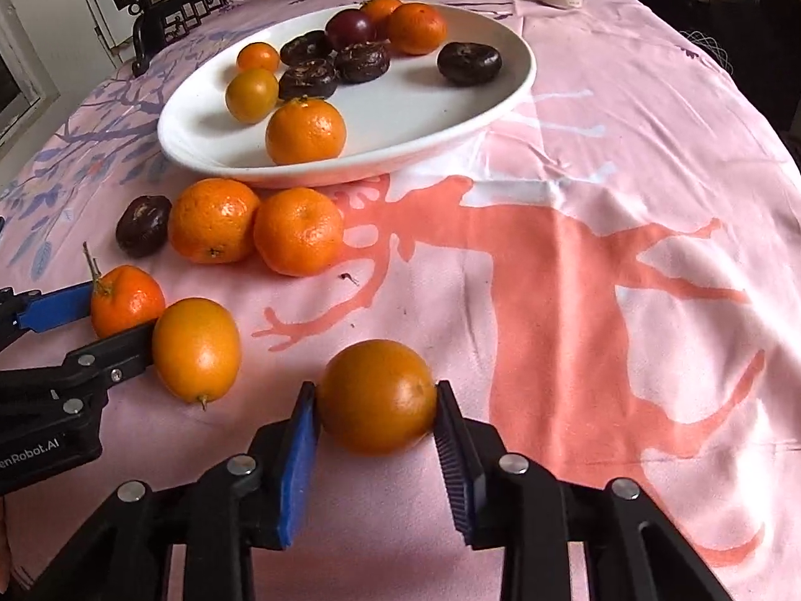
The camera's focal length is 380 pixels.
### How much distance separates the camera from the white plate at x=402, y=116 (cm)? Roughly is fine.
That's 21 cm.

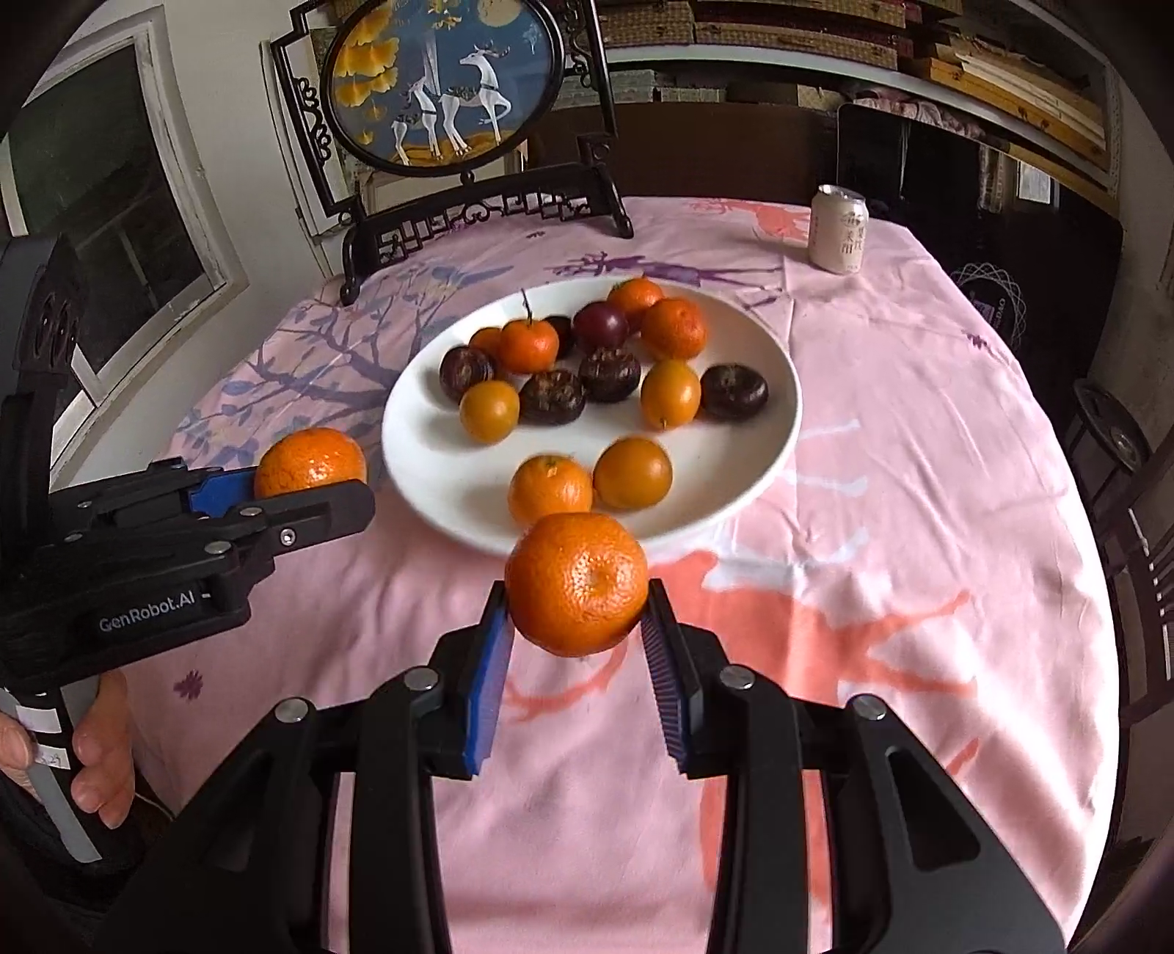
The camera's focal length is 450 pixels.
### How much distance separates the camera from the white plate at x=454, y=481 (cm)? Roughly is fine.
That's 25 cm.

